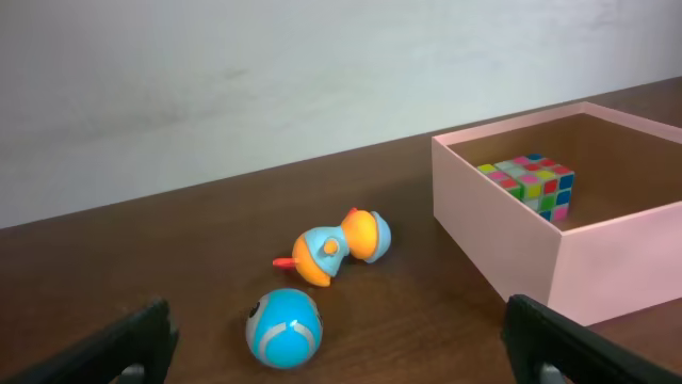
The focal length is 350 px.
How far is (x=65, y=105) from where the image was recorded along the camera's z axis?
0.518 m

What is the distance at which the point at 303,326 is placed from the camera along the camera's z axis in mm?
252

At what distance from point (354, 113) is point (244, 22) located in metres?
0.224

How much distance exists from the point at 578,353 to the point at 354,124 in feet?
1.880

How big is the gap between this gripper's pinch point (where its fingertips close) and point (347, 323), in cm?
22.5

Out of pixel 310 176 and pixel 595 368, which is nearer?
pixel 595 368

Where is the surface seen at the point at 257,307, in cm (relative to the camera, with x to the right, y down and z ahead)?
(-6.5, 8.9, 26.8)

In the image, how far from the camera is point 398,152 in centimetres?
60.1

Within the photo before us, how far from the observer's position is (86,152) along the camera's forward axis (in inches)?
21.80

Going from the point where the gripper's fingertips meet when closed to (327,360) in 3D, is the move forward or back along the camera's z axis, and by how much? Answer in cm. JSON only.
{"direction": "forward", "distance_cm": 18.3}

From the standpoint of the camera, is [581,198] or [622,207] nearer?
[622,207]

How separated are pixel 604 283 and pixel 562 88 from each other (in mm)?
557

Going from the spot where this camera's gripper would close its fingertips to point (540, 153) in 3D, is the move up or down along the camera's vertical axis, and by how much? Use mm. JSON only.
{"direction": "up", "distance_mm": 80}

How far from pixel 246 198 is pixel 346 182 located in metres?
0.158

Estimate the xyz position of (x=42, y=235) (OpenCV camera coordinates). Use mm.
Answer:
(-475, 67, 543)

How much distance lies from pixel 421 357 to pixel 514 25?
1.894ft

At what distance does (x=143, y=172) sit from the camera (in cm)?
58.7

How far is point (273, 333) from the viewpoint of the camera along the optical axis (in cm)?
24.7

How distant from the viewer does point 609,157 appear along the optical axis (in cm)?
35.9

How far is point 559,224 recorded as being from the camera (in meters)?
0.369

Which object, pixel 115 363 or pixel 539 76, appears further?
pixel 539 76

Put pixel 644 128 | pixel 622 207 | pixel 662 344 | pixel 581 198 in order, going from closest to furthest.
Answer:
pixel 662 344
pixel 644 128
pixel 622 207
pixel 581 198

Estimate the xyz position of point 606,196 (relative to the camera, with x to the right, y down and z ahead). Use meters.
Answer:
(0.286, 0.004, 0.369)

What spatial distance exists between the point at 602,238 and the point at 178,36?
1.838 ft

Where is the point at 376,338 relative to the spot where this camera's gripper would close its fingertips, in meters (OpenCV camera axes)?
(0.030, 0.088, 0.192)

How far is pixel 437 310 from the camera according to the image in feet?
0.992

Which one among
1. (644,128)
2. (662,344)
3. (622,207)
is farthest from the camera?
(622,207)
